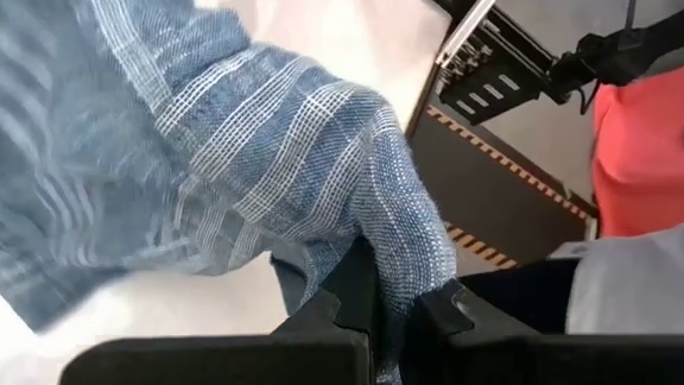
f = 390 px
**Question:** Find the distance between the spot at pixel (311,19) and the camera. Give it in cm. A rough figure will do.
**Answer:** 56 cm.

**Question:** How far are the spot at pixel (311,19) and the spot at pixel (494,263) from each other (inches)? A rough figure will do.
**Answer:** 61 in.

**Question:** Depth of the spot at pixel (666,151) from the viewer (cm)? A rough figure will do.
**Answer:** 219 cm.

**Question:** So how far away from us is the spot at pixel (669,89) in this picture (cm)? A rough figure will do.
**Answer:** 239 cm.

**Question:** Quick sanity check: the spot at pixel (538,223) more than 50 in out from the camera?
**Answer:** Yes.

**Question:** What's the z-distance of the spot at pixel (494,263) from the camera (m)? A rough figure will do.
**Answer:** 1.79 m.

